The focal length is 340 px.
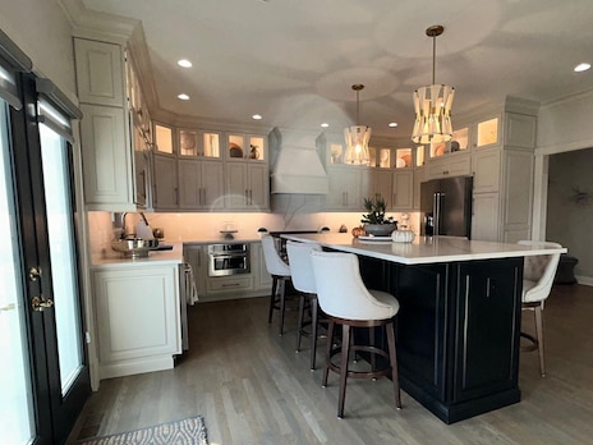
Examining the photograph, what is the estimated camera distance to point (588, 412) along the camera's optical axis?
197 cm

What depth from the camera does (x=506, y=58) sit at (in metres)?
3.18

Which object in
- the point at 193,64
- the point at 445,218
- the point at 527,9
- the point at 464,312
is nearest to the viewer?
the point at 464,312

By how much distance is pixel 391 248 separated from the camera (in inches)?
89.8

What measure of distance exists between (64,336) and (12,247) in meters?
0.93

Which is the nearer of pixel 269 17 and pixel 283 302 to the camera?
pixel 269 17

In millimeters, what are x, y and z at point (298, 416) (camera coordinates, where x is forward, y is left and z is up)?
(2130, -20, -1255)

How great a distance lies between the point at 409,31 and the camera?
2761mm

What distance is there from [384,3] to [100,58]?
6.96ft

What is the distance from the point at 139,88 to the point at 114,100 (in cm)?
105

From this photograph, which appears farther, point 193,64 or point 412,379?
point 193,64

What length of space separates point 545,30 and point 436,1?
3.49ft

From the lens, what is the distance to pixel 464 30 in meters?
2.71

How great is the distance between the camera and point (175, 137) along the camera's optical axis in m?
5.36

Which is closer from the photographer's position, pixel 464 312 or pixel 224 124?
pixel 464 312

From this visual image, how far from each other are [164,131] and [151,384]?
12.3 ft

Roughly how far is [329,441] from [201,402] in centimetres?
97

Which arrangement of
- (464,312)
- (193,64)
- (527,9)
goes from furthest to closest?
1. (193,64)
2. (527,9)
3. (464,312)

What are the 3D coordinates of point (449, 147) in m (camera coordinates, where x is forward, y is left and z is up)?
(5.33, -2.45, 1.17)

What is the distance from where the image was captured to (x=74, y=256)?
249cm

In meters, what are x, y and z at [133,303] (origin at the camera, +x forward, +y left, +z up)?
(2.81, 1.28, -0.66)

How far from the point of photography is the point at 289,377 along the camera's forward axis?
2662mm

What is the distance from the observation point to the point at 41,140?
208 cm
